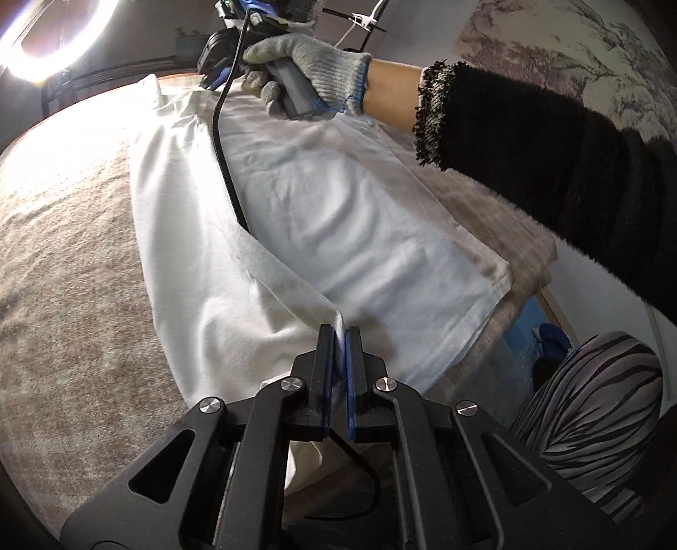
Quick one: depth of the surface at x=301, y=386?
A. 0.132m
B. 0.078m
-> B
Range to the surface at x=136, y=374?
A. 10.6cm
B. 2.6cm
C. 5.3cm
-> A
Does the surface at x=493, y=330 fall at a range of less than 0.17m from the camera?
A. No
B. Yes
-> A
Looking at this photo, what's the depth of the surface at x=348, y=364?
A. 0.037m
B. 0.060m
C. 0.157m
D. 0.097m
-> D
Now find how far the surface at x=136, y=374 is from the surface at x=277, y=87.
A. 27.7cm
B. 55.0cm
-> A
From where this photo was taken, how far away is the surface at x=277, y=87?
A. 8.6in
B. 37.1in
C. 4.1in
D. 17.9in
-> A
